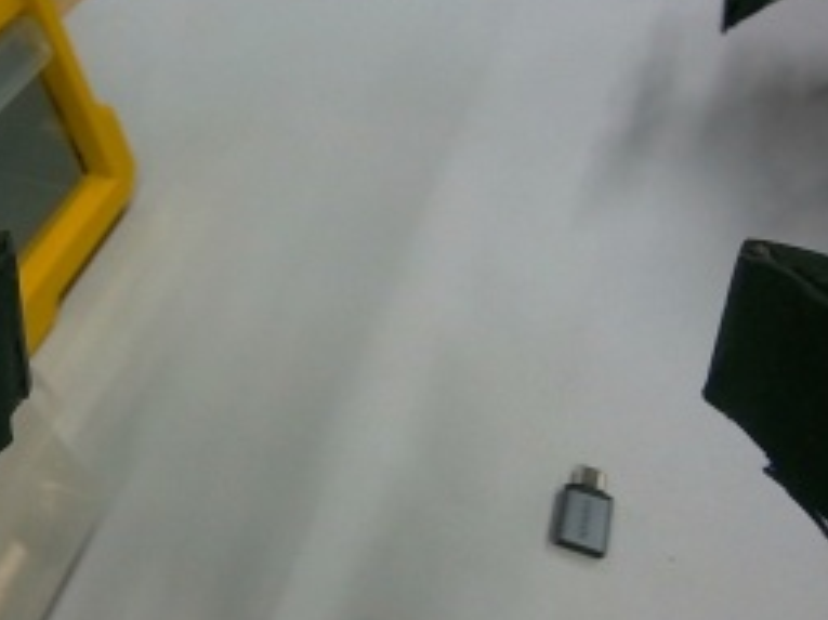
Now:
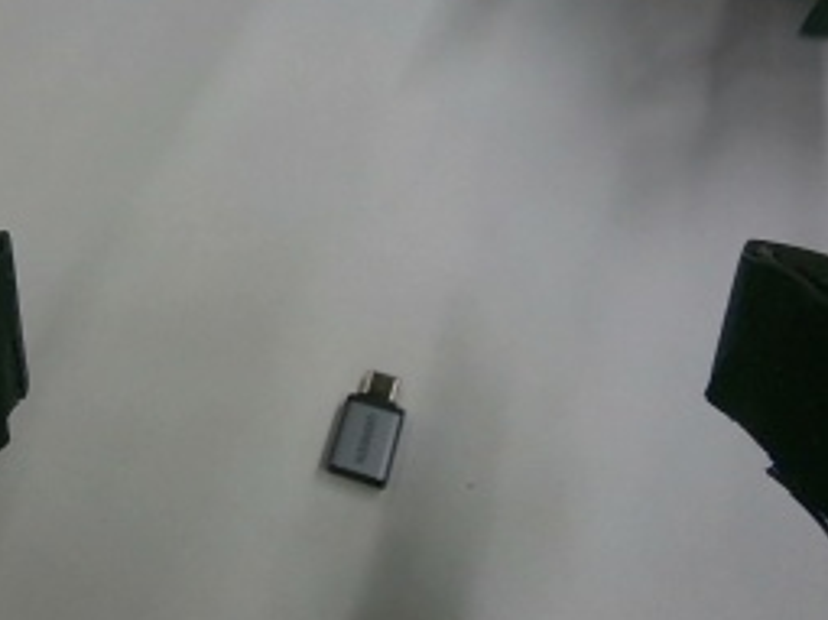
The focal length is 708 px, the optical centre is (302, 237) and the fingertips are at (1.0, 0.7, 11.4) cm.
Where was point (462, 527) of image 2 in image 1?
[669, 592]
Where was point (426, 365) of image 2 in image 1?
[625, 461]
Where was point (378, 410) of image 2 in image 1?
[591, 497]
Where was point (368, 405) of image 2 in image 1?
[582, 493]
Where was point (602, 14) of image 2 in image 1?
[736, 156]
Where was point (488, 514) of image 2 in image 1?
[689, 582]
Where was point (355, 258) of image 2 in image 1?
[555, 372]
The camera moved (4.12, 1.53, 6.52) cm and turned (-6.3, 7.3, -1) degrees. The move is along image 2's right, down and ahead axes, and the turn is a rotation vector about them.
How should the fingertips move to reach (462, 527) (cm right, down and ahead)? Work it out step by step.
Same point in image 1: (669, 592)
Lens distortion: small
With the camera's turn undone = (669, 592) rotated by (6.3, -7.3, 1) degrees = (543, 489)
Disparity in x = 543 − 462 = 81 px
Pixels from centre = 543 − 302 = 241 px
Depth = (focal length × move right − pixels from centre × move ahead) / disparity = (708 × 4.12 − 241 × 6.52) / 81 = (2916.96 − 1571.32) / 81 = 1345.64 / 81 = 16.6 cm
Right of the camera = (x − centre x) × depth / focal length = (462 − 302) × 16.6 / 708 = 3.8 cm
Down from the camera = (y − centre y) × depth / focal length = (527 − 237) × 16.6 / 708 = 6.8 cm
From the fingertips = (right, down, depth) − fingertips = (3.8, 6.8, 16.6) − (1.0, 0.7, 11.4) = (2.8, 6.1, 5.2) cm
Would the fingertips close on that exact spot? no
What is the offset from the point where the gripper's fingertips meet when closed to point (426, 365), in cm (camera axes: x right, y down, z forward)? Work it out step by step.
Same point in image 1: (625, 461)
Lens distortion: small
With the camera's turn undone = (625, 461) rotated by (6.3, -7.3, 1) degrees = (511, 374)
Disparity in x = 511 − 426 = 85 px
Pixels from centre = 511 − 302 = 209 px
Depth = (focal length × move right − pixels from centre × move ahead) / disparity = (708 × 4.12 − 209 × 6.52) / 85 = (2916.96 − 1362.68) / 85 = 1554.28 / 85 = 18.3 cm
Right of the camera = (x − centre x) × depth / focal length = (426 − 302) × 18.3 / 708 = 3.2 cm
Down from the camera = (y − centre y) × depth / focal length = (365 − 237) × 18.3 / 708 = 3.3 cm
From the fingertips = (right, down, depth) − fingertips = (3.2, 3.3, 18.3) − (1.0, 0.7, 11.4) = (2.2, 2.6, 6.9) cm
Would the fingertips close on that exact spot? no
